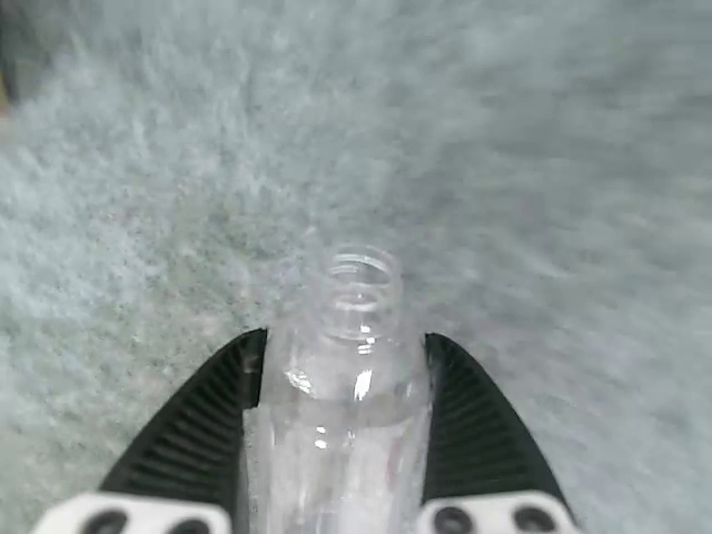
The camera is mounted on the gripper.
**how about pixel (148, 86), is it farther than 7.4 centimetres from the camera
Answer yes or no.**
yes

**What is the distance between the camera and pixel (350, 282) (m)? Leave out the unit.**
0.155

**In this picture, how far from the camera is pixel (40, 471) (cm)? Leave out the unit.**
20.6

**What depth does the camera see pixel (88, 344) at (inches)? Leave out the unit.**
7.1

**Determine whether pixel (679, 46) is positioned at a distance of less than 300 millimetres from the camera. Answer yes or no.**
yes

